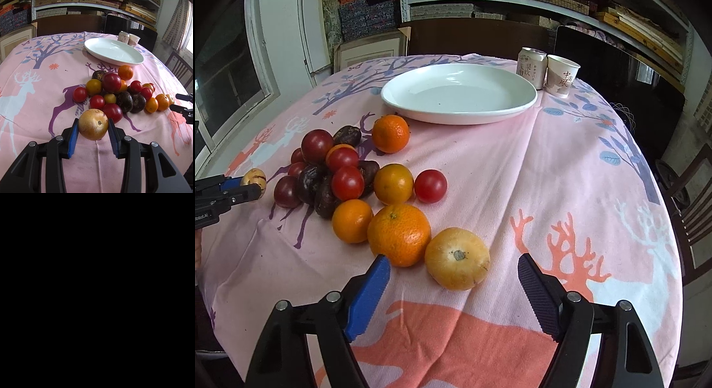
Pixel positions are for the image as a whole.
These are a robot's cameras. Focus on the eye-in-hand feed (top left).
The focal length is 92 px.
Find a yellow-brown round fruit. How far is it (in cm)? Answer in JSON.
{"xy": [93, 124], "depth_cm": 10.2}
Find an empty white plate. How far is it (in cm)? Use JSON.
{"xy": [114, 51], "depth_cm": 37.0}
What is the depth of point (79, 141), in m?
0.140
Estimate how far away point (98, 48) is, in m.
0.362
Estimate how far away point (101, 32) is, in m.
1.006
